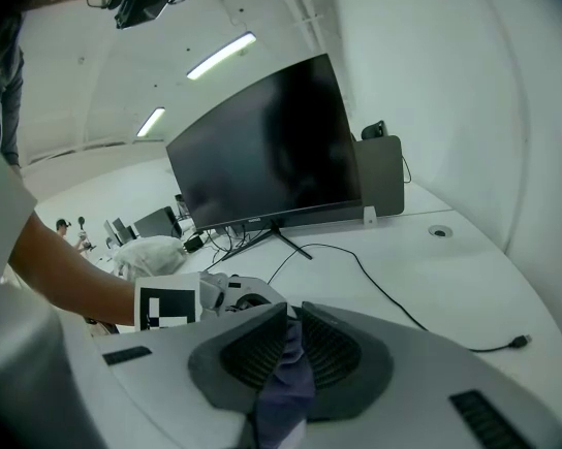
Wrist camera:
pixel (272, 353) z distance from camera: 0.08 m
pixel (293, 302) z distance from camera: 0.29 m
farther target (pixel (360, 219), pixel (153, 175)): pixel (153, 175)
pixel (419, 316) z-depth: 0.17 m
